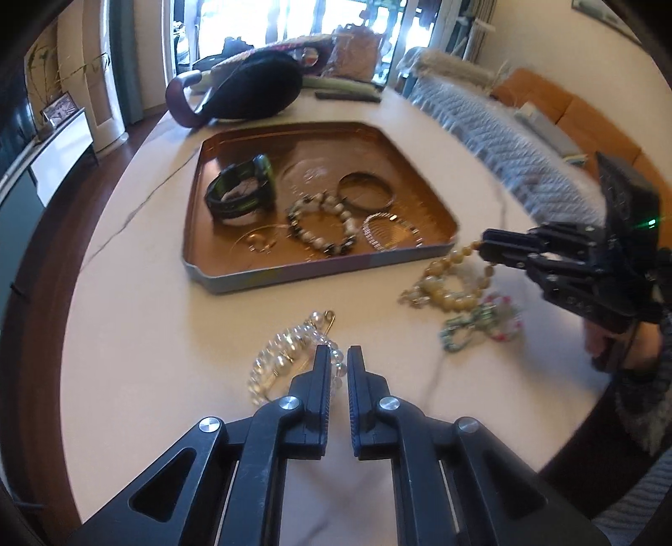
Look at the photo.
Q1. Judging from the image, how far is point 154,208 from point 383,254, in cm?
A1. approx 23.7 cm

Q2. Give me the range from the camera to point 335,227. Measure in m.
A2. Close to 0.227 m.

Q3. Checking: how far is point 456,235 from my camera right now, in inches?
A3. 8.9 in or so.

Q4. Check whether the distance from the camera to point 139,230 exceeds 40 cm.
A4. no

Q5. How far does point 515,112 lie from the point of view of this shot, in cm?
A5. Point 515,112 sits about 84.4 cm away.

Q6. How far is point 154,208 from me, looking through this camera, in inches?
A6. Maybe 8.5 in.

